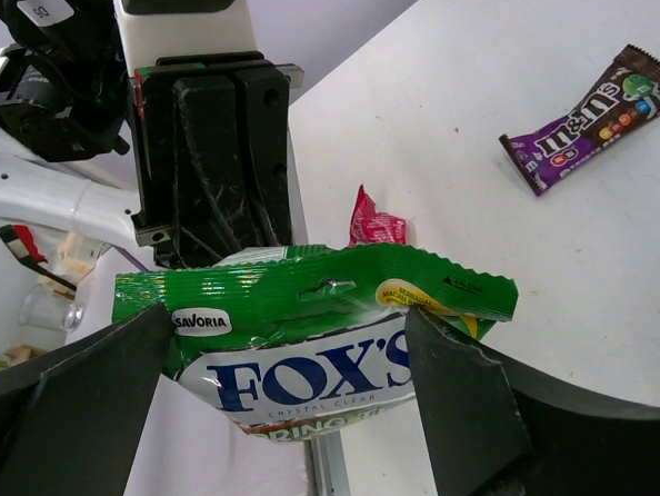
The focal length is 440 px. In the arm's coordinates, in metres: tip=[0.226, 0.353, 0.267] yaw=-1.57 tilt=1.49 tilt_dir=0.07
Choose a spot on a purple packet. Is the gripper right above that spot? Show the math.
Purple packet: pixel (621, 101)
Going straight down, the gripper lands at: (286, 315)
Gap right in the image ≈ 0.148 m
Gap up in the image ≈ 0.222 m
Image right, in the arm's axes = (cos(yaw), sin(yaw)) = (cos(-1.57), sin(-1.57)) = (0.001, -1.000)
Image up, in the arm's axes = (-sin(yaw), cos(yaw)) = (1.000, 0.001)
Move = gap right × image right + gap up × image up = 0.148 × (0.001, -1.000) + 0.222 × (1.000, 0.001) = (0.222, -0.148) m
Target = tip + move = (0.226, 0.353) + (0.222, -0.148) = (0.448, 0.205) m
Length of the move = √(0.222² + (-0.148)²) = 0.267 m
Lined up (within 0.02 m)? 0.267 ≥ 0.02, so no
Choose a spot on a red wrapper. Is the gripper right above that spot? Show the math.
Red wrapper: pixel (372, 227)
Going straight down, the gripper lands at: (286, 315)
Gap right in the image ≈ -0.074 m (measured in the arm's xy plane; from this camera angle, the point appears right of the landing spot)
Gap up in the image ≈ 0.204 m
Image right, in the arm's axes = (cos(yaw), sin(yaw)) = (cos(-1.57), sin(-1.57)) = (0.001, -1.000)
Image up, in the arm's axes = (-sin(yaw), cos(yaw)) = (1.000, 0.001)
Move = gap right × image right + gap up × image up = -0.074 × (0.001, -1.000) + 0.204 × (1.000, 0.001) = (0.204, 0.074) m
Target = tip + move = (0.226, 0.353) + (0.204, 0.074) = (0.430, 0.427) m
Length of the move = √(0.204² + 0.074²) = 0.217 m
Lined up (within 0.02 m)? 0.217 ≥ 0.02, so no
